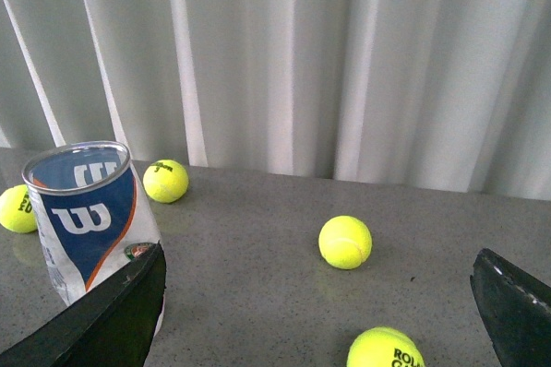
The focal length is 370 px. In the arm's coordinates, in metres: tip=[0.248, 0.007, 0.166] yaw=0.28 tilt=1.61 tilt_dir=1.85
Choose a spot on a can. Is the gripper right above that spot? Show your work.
Can: pixel (89, 221)
Going straight down, the gripper lands: below the picture
Offset right in the picture ≈ -0.153 m
Offset up in the picture ≈ 0.146 m
Picture right, in the arm's axes = (cos(yaw), sin(yaw)) = (cos(0.28), sin(0.28)) = (0.961, 0.276)
Picture up, in the arm's axes = (-sin(yaw), cos(yaw)) = (-0.276, 0.961)
Move = offset right · picture right + offset up · picture up = -0.153 · (0.961, 0.276) + 0.146 · (-0.276, 0.961) = (-0.187, 0.098) m
Goal = tip + move = (0.248, 0.007) + (-0.187, 0.098) = (0.061, 0.105) m
Distance to move = √((-0.187)² + 0.098²) = 0.211 m
Lined up (within 0.02 m)? 0.211 ≥ 0.02, so no
